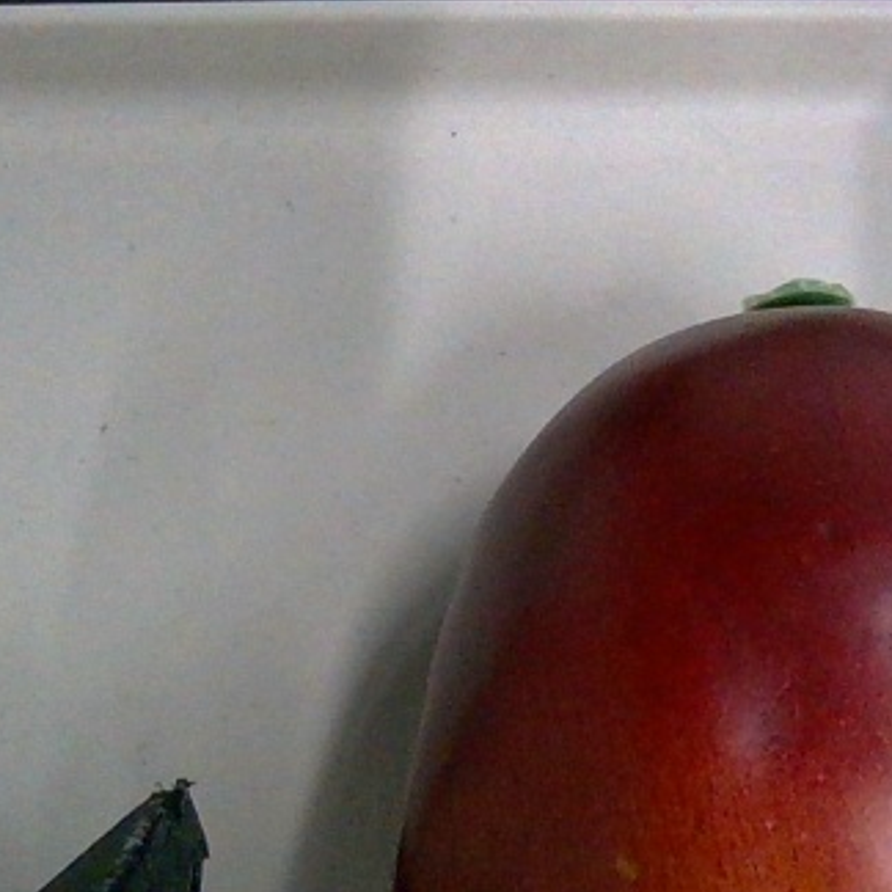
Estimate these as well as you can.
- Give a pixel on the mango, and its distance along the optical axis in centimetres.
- 838,794, 6.6 cm
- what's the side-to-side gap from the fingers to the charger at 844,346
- Not in the image.
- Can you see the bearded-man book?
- No.
